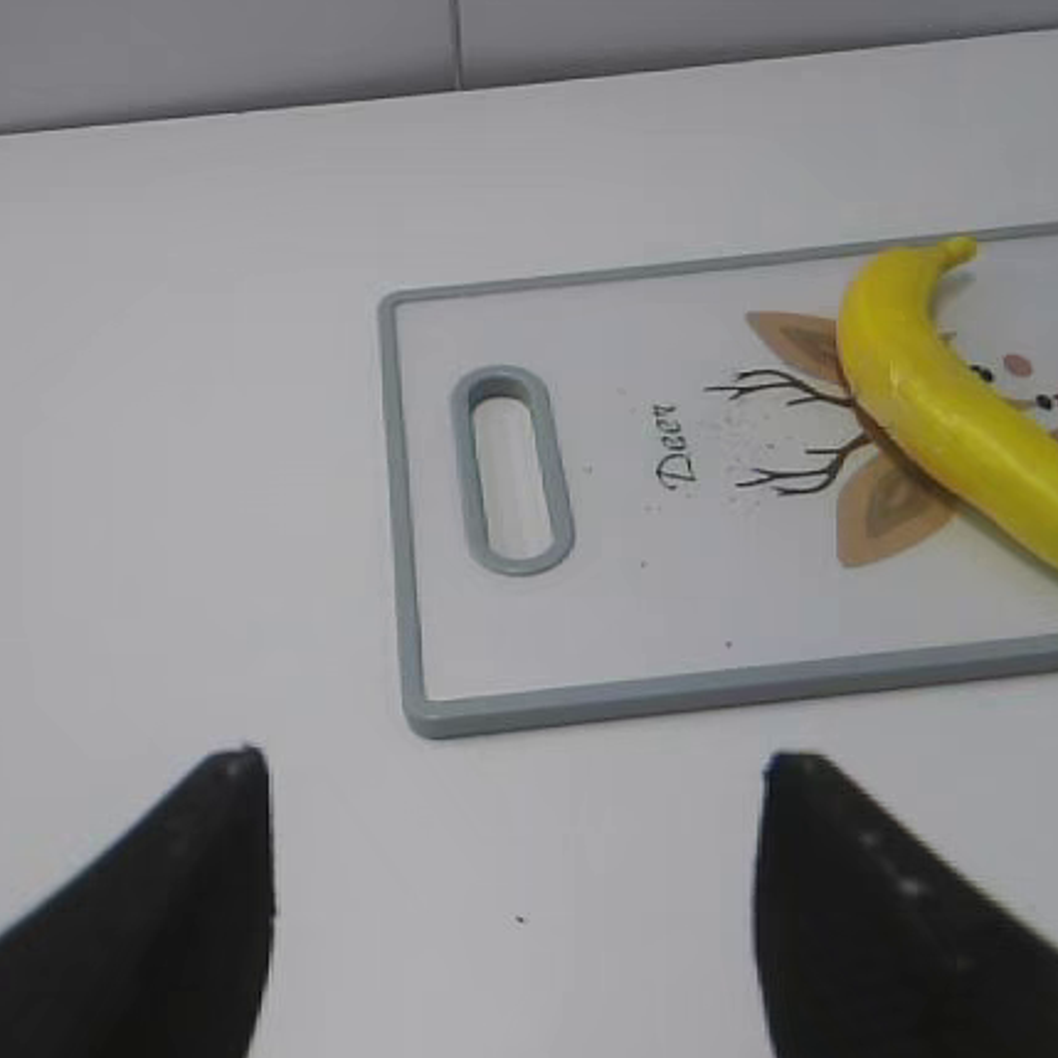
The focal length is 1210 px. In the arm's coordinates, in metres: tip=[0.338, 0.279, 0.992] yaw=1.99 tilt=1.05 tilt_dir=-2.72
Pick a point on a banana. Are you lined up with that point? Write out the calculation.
Banana: at (913, 383)
Going straight down, the gripper lands: below the picture
Error right in the picture: about 0.150 m
Error up in the picture: about 0.273 m
Picture right, in the arm's axes = (cos(yaw), sin(yaw)) = (cos(1.99), sin(1.99)) = (-0.407, 0.913)
Picture up, in the arm's axes = (-sin(yaw), cos(yaw)) = (-0.913, -0.407)
Move = error right * picture right + error up * picture up = 0.150 * (-0.407, 0.913) + 0.273 * (-0.913, -0.407) = (-0.310, 0.026) m
Target = tip + move = (0.338, 0.279) + (-0.310, 0.026) = (0.028, 0.305) m
Length of the move = sqrt((-0.310)^2 + 0.026^2) = 0.311 m
Lined up (within 0.02 m)? 0.311 >= 0.02, so no
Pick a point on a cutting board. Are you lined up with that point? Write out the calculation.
Cutting board: at (733, 551)
Going straight down, the gripper lands: below the picture
Error right in the picture: about 0.083 m
Error up in the picture: about 0.219 m
Picture right, in the arm's axes = (cos(yaw), sin(yaw)) = (cos(1.99), sin(1.99)) = (-0.407, 0.913)
Picture up, in the arm's axes = (-sin(yaw), cos(yaw)) = (-0.913, -0.407)
Move = error right * picture right + error up * picture up = 0.083 * (-0.407, 0.913) + 0.219 * (-0.913, -0.407) = (-0.234, -0.013) m
Target = tip + move = (0.338, 0.279) + (-0.234, -0.013) = (0.104, 0.266) m
Length of the move = sqrt((-0.234)^2 + (-0.013)^2) = 0.234 m
Lined up (within 0.02 m)? 0.234 >= 0.02, so no
